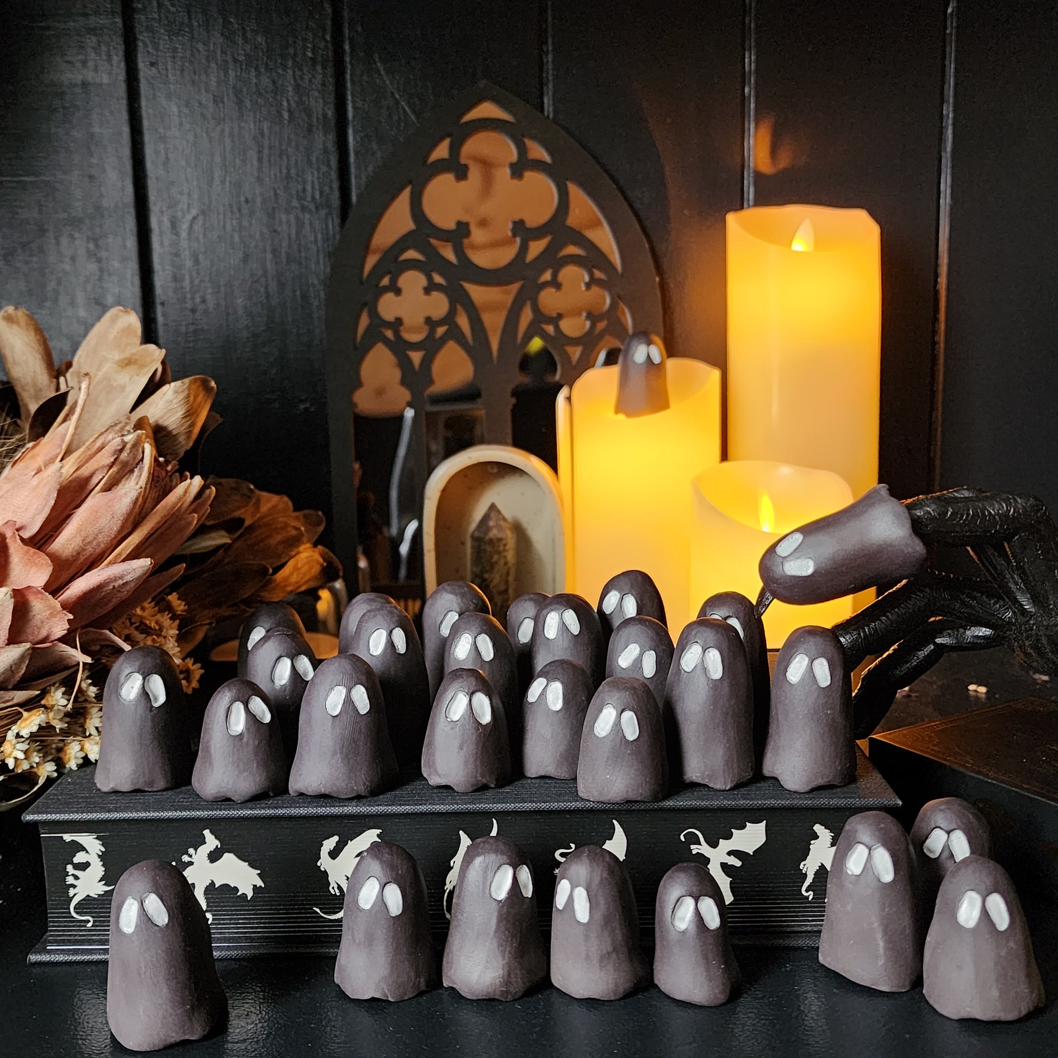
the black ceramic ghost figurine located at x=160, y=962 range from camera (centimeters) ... 52.1
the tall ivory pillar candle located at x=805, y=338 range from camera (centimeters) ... 76.4
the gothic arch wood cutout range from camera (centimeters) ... 81.3
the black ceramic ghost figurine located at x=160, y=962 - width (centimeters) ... 3.1
